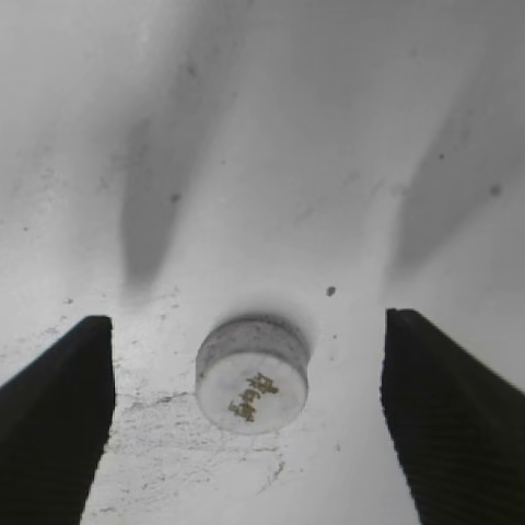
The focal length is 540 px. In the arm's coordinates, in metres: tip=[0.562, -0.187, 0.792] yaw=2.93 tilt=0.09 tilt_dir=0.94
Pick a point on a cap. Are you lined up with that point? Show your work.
Cap: pixel (253, 375)
Where the gripper would land: (253, 317)
Error right in the image: about 0.000 m
Error up in the image: about -0.011 m
Image right, in the arm's axes = (cos(yaw), sin(yaw)) = (cos(2.93), sin(2.93)) = (-0.978, 0.210)
Image up, in the arm's axes = (-sin(yaw), cos(yaw)) = (-0.210, -0.978)
Move = error right * image right + error up * image up = 0.000 * (-0.978, 0.210) + (-0.011) * (-0.210, -0.978) = (0.002, 0.011) m
Goal = tip + move = (0.562, -0.187) + (0.002, 0.011) = (0.564, -0.176) m
Length of the move = sqrt(0.002^2 + 0.011^2) = 0.011 m
Lined up (within 0.02 m)? 0.011 < 0.02, so yes
